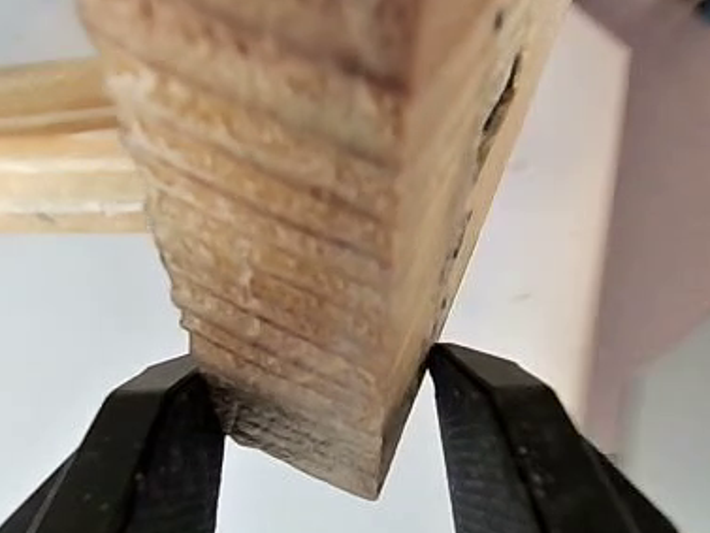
- What's the distance between pixel (149, 411) and pixel (187, 388), in millimetres? Roughly is fine.
- About 7 mm
- camera to pixel (187, 388) distance pls
(Unit: millimetres) Roughly is fine.
- About 75 mm
- Give an estimate of the distance between pixel (484, 428) and pixel (341, 347). (Unit: millimetres) Roughly is fine.
- About 21 mm
- Pixel (243, 223) is how far from the camera, in millimetres? Roughly is fine.
- About 60 mm
- Pixel (319, 409): less than 100 mm from camera?
- Yes
- Is it more than 29 mm from the camera to pixel (149, 411)?
- Yes
- Give me the depth of pixel (108, 462). (Unit: millimetres) Roughly is fine.
- About 61 mm
